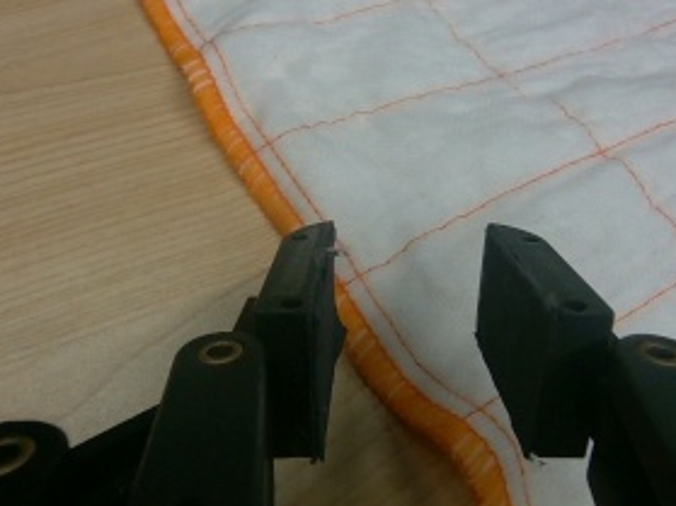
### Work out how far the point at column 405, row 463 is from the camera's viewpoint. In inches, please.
About 4.3 in.

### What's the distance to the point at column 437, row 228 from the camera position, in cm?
Depth: 13.9 cm.

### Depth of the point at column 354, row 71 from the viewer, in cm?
Looks like 16.8 cm.

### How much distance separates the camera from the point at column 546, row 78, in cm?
The camera is 17.0 cm from the point at column 546, row 78.

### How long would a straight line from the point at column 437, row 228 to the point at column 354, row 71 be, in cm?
About 6.3 cm apart.

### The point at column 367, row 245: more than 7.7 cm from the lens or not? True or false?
true

